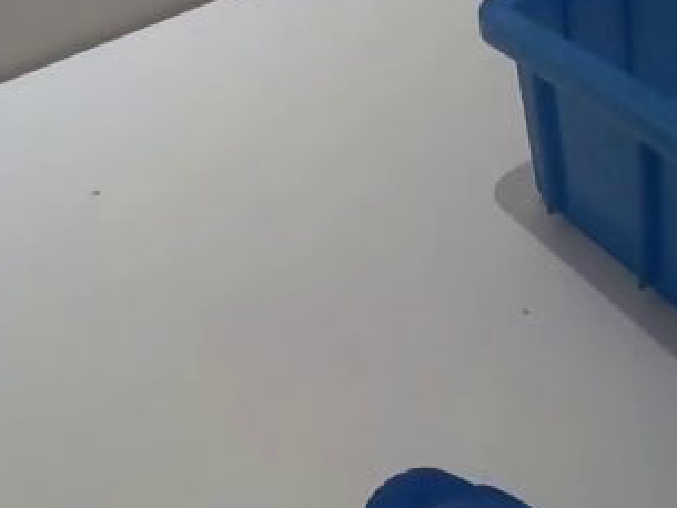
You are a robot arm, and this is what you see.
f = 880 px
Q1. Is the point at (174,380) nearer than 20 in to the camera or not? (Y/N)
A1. Y

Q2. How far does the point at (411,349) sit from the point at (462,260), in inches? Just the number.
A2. 1.6

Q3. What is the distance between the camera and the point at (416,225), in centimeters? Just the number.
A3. 30.2

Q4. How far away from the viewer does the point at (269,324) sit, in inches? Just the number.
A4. 11.2

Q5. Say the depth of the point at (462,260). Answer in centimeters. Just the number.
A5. 28.3

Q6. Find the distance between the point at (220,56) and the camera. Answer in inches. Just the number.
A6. 16.9

